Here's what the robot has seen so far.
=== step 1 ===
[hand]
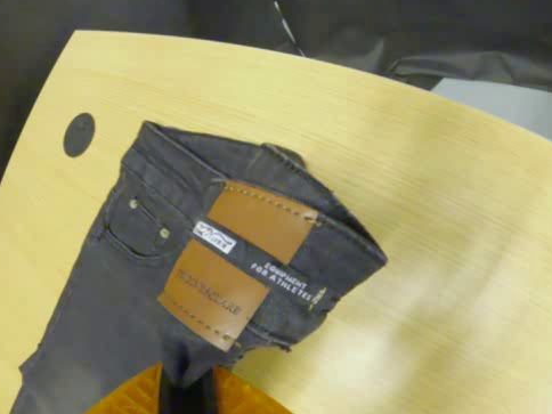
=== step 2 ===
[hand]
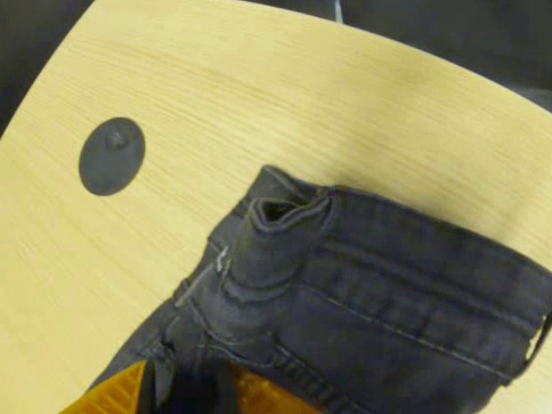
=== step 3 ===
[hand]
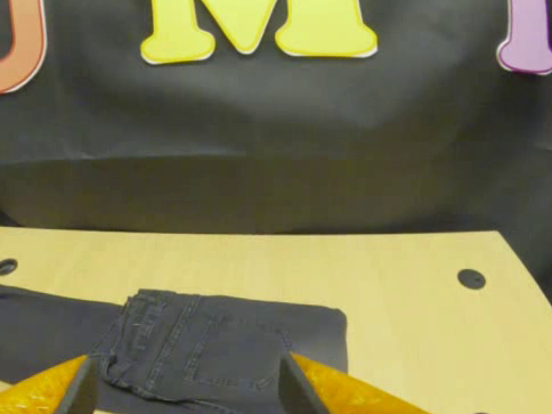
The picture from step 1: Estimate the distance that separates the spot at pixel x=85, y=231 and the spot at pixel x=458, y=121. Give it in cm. Around 34.5 centimeters, point to point.
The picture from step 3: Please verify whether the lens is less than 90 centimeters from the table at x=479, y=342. yes
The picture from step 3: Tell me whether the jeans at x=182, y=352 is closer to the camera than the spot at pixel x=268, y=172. yes
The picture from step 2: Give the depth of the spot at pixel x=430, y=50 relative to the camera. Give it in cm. Roughly 69.7 centimeters.
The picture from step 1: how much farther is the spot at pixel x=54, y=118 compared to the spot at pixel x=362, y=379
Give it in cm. by 17.4 centimeters
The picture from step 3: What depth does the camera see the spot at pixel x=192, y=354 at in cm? Close to 38.0 centimeters.
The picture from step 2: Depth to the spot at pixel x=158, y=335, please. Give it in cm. Roughly 16.8 centimeters from the viewpoint.
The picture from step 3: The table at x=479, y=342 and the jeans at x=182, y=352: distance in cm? 41.3 centimeters
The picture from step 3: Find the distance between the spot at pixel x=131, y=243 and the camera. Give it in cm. 64.6 centimeters from the camera.
